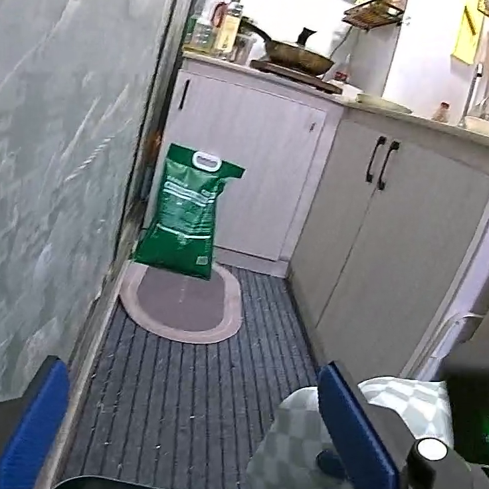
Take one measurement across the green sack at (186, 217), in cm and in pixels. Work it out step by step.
Actual span: about 42.1 cm
Opposite edges: (170, 270), (207, 153)
Apparent span = sqrt((207 - 170)^2 + (270 - 153)^2) = 123 px
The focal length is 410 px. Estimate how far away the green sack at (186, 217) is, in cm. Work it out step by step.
Distance from the camera = focal length * actual span / apparent span = 410 * 42.1 / 123 = 140.3 cm
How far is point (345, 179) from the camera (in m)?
1.19
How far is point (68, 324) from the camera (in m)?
0.63
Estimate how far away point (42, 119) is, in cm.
29.3
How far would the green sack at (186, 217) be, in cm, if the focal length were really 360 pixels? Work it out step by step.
Distance from the camera = focal length * actual span / apparent span = 360 * 42.1 / 123 = 123.2 cm
